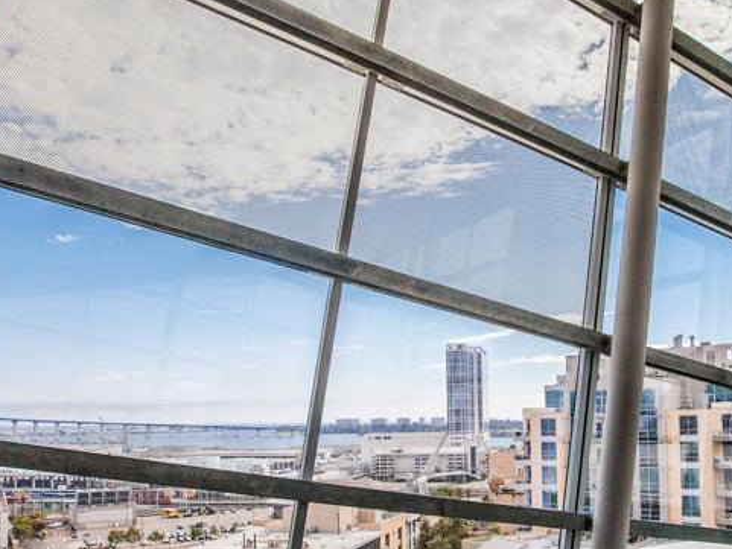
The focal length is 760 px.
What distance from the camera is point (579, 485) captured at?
6.30m

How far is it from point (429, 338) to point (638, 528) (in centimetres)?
273

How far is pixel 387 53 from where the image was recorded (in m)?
5.45

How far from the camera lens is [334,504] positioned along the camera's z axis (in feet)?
16.5

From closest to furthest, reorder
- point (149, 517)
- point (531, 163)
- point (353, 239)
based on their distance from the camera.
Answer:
point (149, 517), point (353, 239), point (531, 163)

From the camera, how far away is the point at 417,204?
569cm

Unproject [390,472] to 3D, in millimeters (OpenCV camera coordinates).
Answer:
(189, 1391, 5376)

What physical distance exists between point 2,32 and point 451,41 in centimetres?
310

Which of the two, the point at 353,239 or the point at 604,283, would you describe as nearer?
the point at 353,239

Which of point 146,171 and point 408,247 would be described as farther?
point 408,247

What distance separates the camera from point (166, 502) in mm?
4545

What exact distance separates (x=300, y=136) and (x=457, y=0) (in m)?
1.87

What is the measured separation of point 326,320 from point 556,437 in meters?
2.45

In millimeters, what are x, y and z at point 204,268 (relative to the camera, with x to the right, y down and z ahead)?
(-977, -40, 4859)

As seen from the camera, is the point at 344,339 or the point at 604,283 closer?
the point at 344,339

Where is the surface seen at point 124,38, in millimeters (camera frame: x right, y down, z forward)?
(-1406, -1397, 4675)

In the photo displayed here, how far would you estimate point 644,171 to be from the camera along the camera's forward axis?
586 cm

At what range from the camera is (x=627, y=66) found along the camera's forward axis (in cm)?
688

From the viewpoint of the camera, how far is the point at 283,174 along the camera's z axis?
16.8 ft

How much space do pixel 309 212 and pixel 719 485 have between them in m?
5.29

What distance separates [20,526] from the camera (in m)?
4.17

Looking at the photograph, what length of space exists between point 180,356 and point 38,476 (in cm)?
98

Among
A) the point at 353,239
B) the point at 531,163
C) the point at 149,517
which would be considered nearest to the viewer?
the point at 149,517
